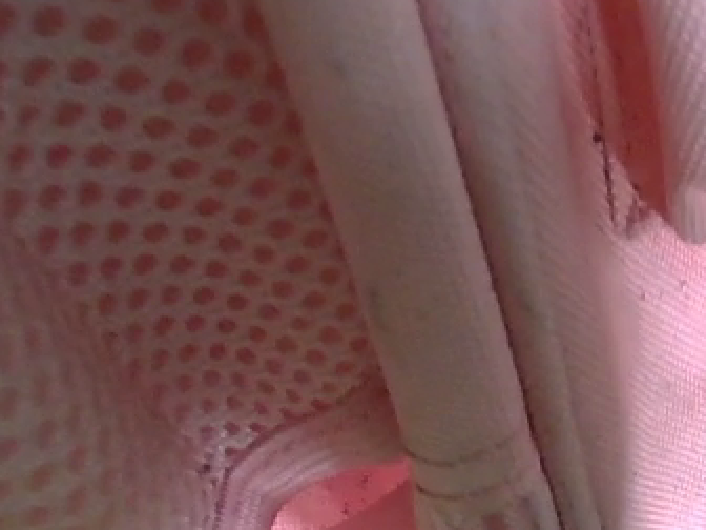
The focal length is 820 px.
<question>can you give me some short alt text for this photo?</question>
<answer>close-up of pinkish fabric with mesh, folded bands and stitched seams.</answer>
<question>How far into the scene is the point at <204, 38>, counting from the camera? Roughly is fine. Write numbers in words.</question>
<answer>Sixty-eight millimetres</answer>
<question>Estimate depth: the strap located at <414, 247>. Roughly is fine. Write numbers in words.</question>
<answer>Seventy millimetres</answer>
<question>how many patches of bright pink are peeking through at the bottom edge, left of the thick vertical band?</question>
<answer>there's one bright pink patch there.</answer>
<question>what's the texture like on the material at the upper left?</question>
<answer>it's a mesh full of small roundish holes with a reddish color showing through.</answer>
